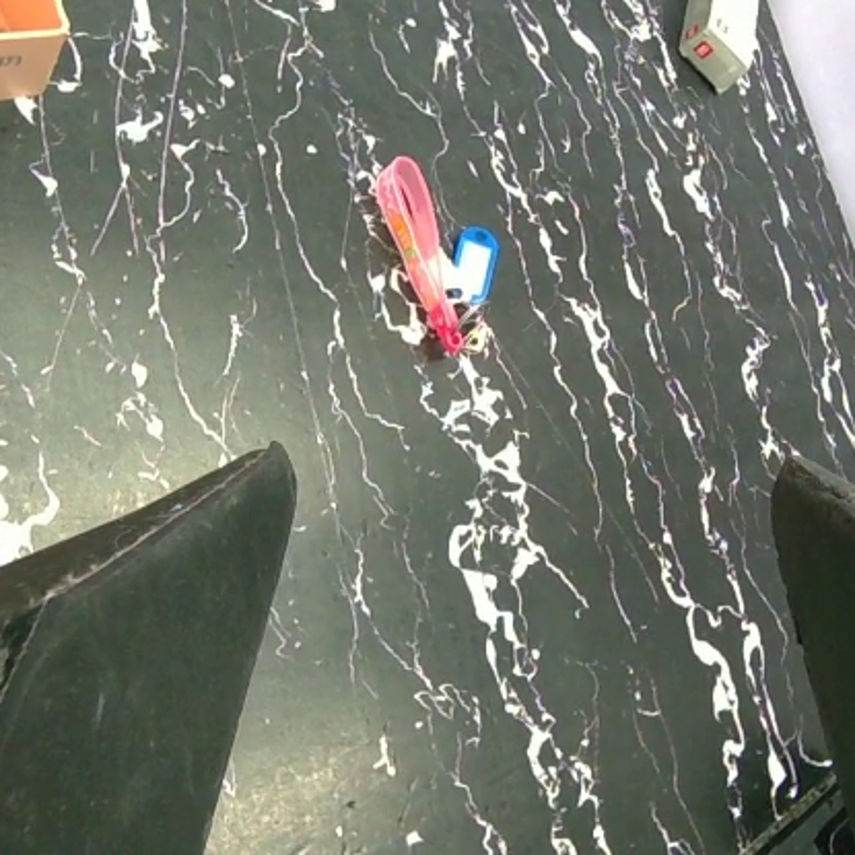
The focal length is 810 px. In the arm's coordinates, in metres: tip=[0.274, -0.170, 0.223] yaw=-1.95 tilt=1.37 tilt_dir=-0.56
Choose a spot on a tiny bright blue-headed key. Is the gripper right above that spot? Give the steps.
Tiny bright blue-headed key: at (474, 264)
Spot straight below the gripper: (157, 596)
Offset right in the picture ≈ 0.129 m
Offset up in the picture ≈ 0.190 m
Picture right, in the arm's axes = (cos(yaw), sin(yaw)) = (cos(-1.95), sin(-1.95)) = (-0.370, -0.929)
Picture up, in the arm's axes = (-sin(yaw), cos(yaw)) = (0.929, -0.370)
Move = offset right · picture right + offset up · picture up = 0.129 · (-0.370, -0.929) + 0.190 · (0.929, -0.370) = (0.129, -0.190) m
Target = tip + move = (0.274, -0.170) + (0.129, -0.190) = (0.403, -0.360) m
Distance to move = √(0.129² + (-0.190)²) = 0.230 m
Lined up (within 0.02 m)? 0.230 ≥ 0.02, so no
